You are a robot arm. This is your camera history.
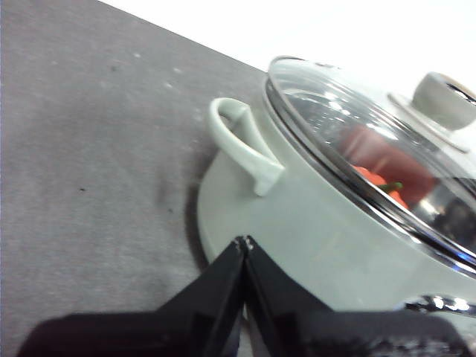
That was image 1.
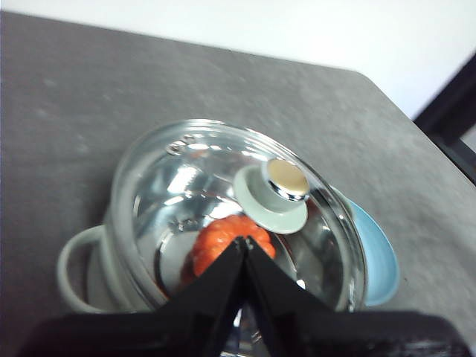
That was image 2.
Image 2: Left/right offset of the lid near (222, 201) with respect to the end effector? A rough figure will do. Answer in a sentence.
It's 24 millimetres left.

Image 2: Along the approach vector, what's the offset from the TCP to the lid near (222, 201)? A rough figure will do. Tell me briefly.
Approx. 237 millimetres.

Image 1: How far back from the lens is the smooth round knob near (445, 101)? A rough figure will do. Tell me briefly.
221 millimetres from the camera.

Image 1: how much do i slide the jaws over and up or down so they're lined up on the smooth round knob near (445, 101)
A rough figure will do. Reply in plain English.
Needs 131 millimetres right and 42 millimetres up to point at the smooth round knob near (445, 101).

